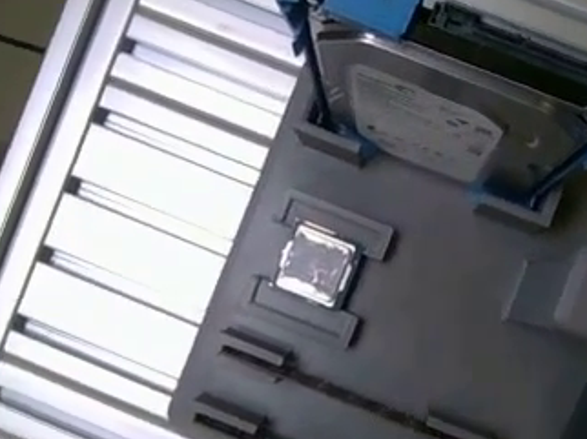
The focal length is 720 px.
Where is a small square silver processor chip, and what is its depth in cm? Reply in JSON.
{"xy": [316, 263], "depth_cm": 35.5}
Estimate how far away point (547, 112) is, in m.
0.22
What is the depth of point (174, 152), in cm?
37.7
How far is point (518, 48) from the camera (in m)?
0.22
